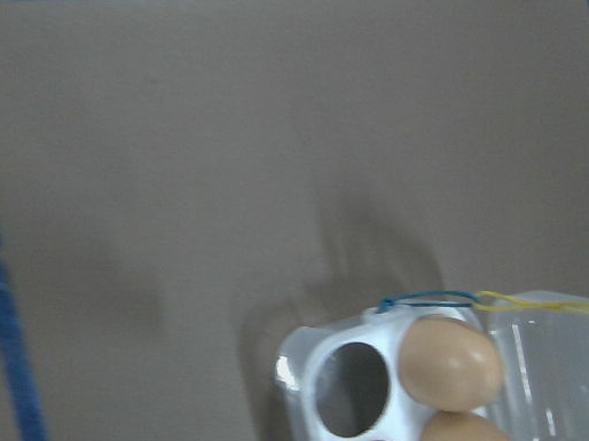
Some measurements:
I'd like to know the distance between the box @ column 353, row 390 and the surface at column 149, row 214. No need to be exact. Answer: 128 mm.
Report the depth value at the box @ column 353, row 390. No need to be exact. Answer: 261 mm.
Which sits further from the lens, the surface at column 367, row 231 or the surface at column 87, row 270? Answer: The surface at column 367, row 231.
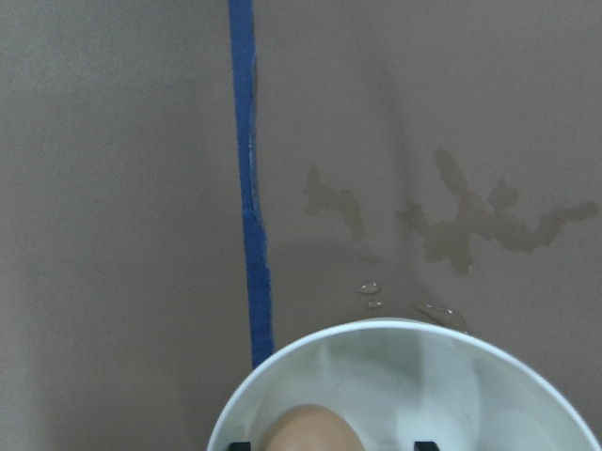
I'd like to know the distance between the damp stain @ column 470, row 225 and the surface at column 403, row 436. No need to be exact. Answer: 85 mm.
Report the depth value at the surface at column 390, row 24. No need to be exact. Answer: 163 mm.
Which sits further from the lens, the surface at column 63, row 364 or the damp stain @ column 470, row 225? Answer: The surface at column 63, row 364.
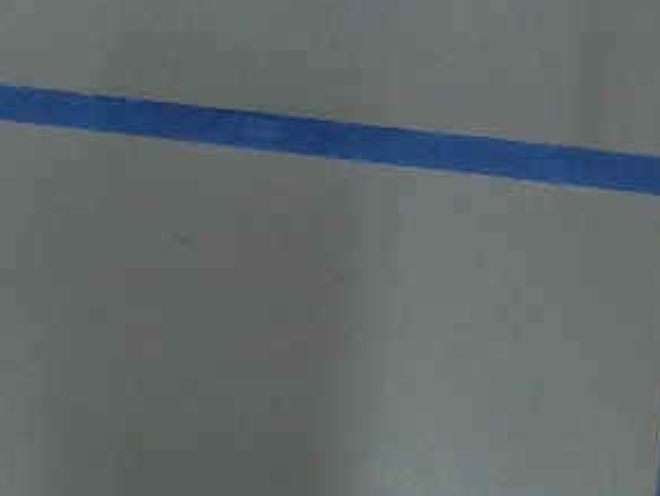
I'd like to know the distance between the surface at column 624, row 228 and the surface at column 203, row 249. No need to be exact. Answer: 114 mm.
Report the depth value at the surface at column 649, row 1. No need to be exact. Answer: 278 mm.
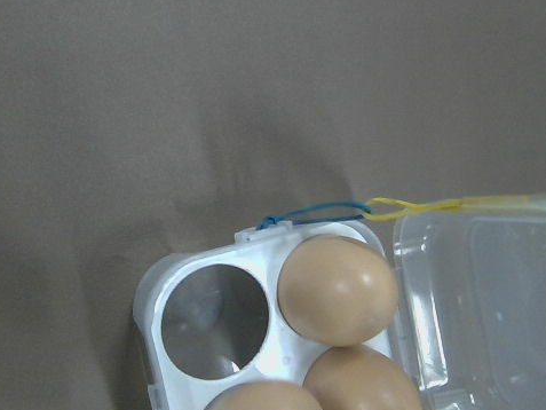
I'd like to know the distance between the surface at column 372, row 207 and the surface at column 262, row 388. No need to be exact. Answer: 111 mm.
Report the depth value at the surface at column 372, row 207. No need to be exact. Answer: 265 mm.
